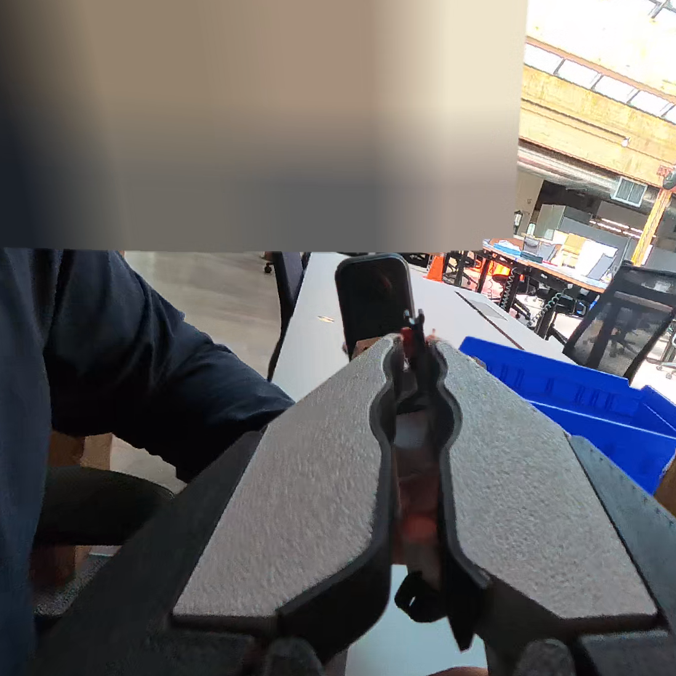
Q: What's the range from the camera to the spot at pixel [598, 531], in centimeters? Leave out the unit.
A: 6.7
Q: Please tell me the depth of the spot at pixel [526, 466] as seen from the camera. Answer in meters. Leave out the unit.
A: 0.082
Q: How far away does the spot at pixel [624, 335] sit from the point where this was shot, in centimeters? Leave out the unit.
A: 152.8
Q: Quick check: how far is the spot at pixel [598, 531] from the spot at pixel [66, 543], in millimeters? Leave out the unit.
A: 439
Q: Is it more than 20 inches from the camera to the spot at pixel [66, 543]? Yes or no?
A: no
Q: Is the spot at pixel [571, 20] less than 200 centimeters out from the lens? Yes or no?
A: no
